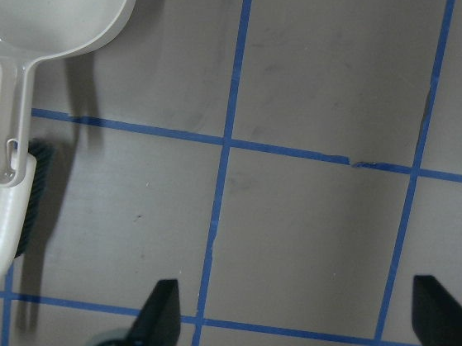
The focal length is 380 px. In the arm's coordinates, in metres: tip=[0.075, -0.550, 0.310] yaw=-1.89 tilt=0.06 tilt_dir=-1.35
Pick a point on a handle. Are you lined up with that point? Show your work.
Handle: at (15, 73)
Spot straight below the gripper: (265, 177)
Gap right in the picture ≈ -0.248 m
Gap up in the picture ≈ 0.123 m
Picture right, in the arm's axes = (cos(yaw), sin(yaw)) = (cos(-1.89), sin(-1.89)) = (-0.314, -0.949)
Picture up, in the arm's axes = (-sin(yaw), cos(yaw)) = (0.949, -0.314)
Move = gap right × picture right + gap up × picture up = -0.248 × (-0.314, -0.949) + 0.123 × (0.949, -0.314) = (0.195, 0.197) m
Target = tip + move = (0.075, -0.550) + (0.195, 0.197) = (0.270, -0.353) m
Length of the move = √(0.195² + 0.197²) = 0.277 m
Lined up (within 0.02 m)? 0.277 ≥ 0.02, so no
